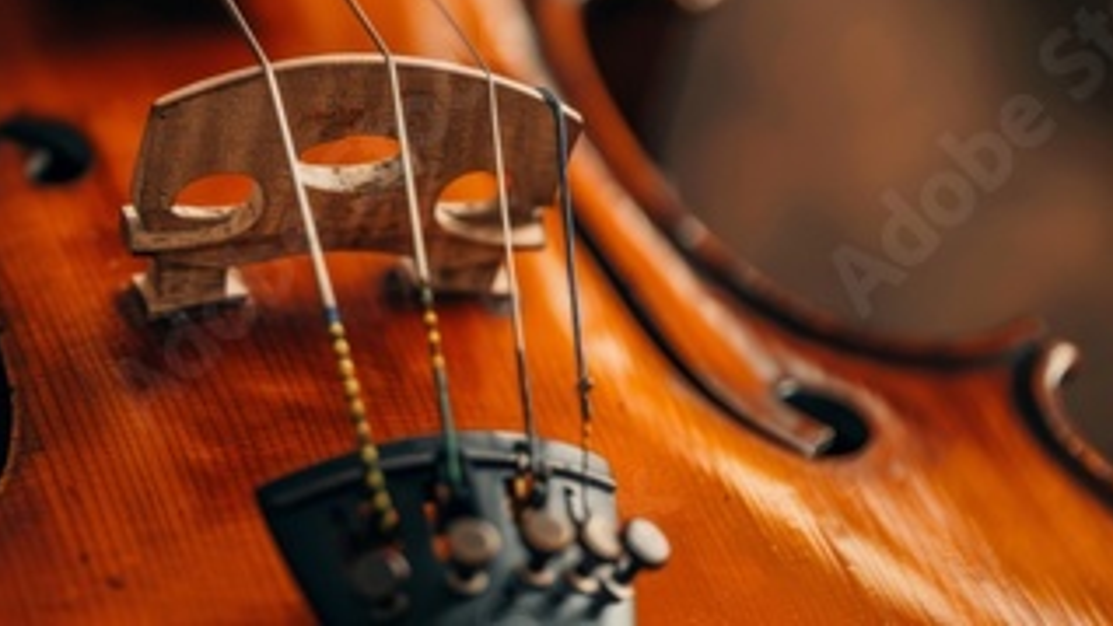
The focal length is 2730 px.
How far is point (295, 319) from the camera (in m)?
0.257
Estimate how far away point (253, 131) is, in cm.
24.4
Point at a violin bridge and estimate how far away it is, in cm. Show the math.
Position in the image: (337, 173)
Endpoints: (124, 208), (572, 145)
Size in the image = √((572 - 124)² + (208 - 145)²) = 452 px
True size ≈ 4.2 cm
Depth = focal length × true size / size in the image = 2730 × 4.2 / 452 = 25.4 cm
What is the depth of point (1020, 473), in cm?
27.4
